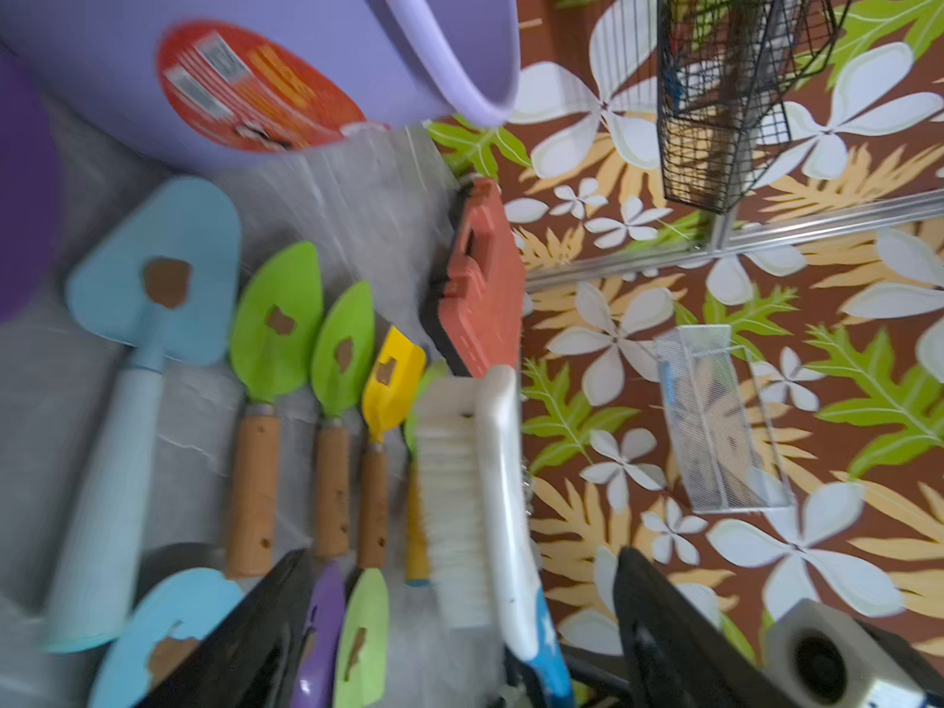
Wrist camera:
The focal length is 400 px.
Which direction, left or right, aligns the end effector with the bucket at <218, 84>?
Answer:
Left.
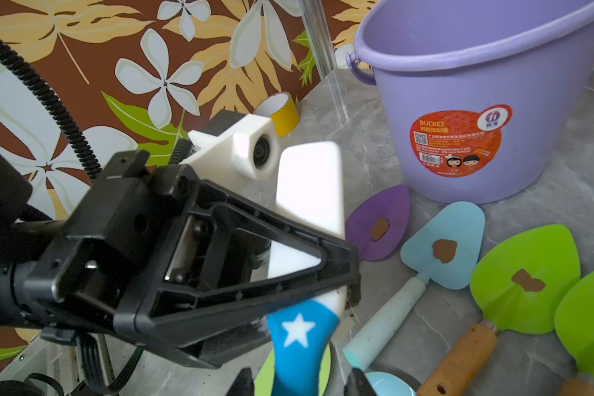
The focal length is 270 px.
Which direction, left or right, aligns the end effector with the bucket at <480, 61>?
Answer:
Right.
